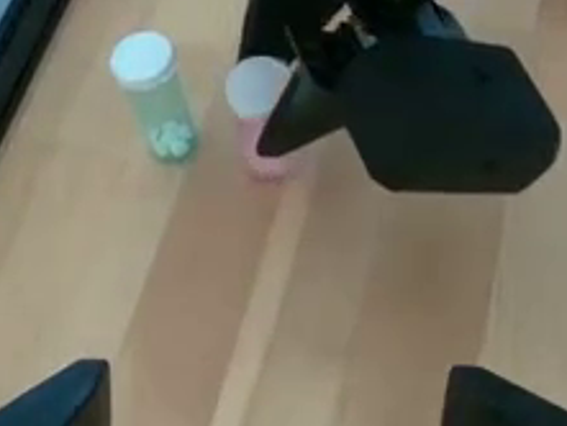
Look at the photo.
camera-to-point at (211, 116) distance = 40.3 cm
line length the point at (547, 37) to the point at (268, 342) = 19.7 cm
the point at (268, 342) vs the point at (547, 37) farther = the point at (547, 37)
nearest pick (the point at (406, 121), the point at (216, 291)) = the point at (406, 121)
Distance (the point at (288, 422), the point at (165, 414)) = 5.0 cm
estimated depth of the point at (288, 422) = 32.2 cm
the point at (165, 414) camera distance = 32.9 cm
